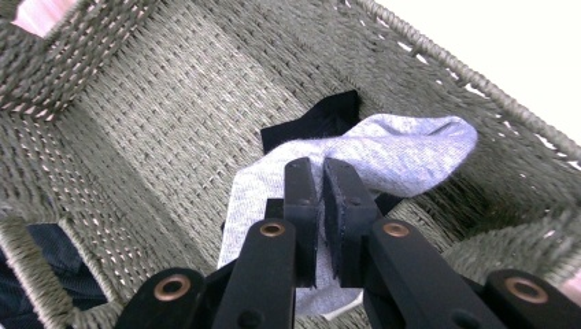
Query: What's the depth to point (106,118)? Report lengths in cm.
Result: Around 32.0 cm.
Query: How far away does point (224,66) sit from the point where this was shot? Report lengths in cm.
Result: Approximately 29.5 cm.
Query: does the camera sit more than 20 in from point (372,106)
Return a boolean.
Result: False
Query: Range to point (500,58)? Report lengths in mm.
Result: Looks like 243 mm.
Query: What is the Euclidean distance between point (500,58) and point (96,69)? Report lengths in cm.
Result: Estimated: 39.5 cm.
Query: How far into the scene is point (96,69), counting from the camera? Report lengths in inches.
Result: Roughly 12.8 in.
